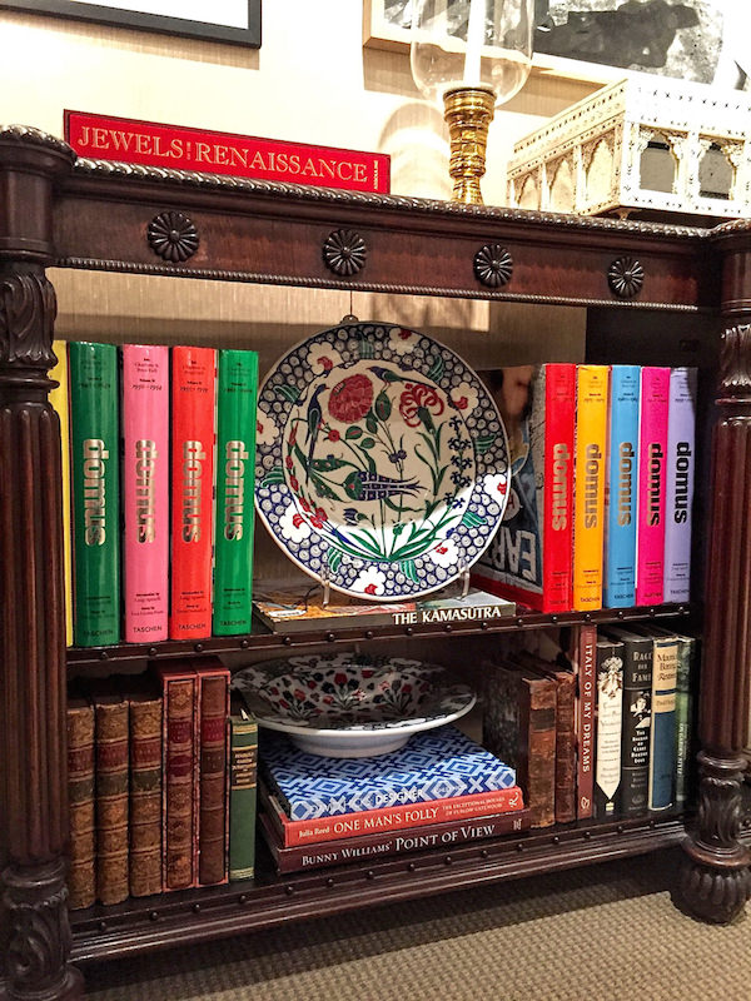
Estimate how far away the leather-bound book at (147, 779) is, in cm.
98.1
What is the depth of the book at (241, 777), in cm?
101.4
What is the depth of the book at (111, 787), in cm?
96.5
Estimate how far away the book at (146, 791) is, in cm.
98.1
